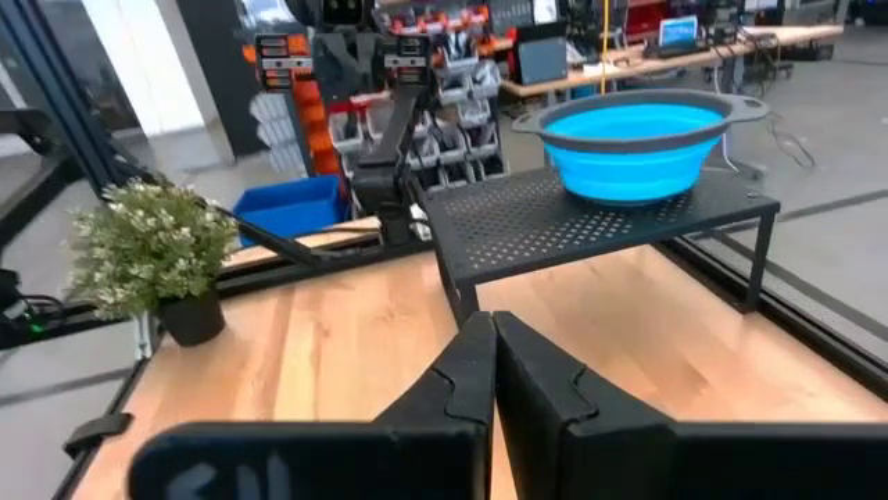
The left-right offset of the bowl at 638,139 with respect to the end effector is 0.157m to the right.
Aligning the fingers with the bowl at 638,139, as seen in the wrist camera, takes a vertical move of 0.010m up.
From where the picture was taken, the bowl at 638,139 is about 0.390m away.
